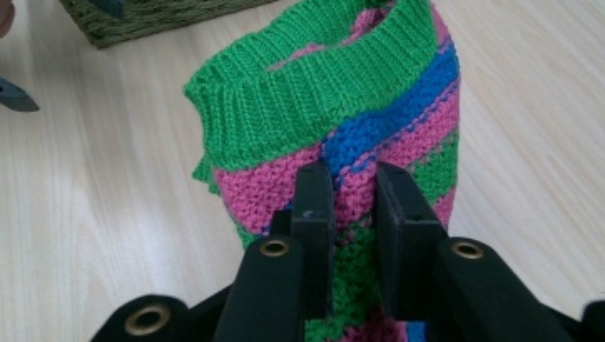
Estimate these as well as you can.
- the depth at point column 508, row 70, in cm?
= 32.7
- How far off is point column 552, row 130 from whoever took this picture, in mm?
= 301
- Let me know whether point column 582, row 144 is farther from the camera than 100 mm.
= Yep.
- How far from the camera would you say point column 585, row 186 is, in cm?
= 28.0
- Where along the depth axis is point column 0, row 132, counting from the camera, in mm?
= 304
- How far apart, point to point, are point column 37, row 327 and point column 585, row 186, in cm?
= 41.0
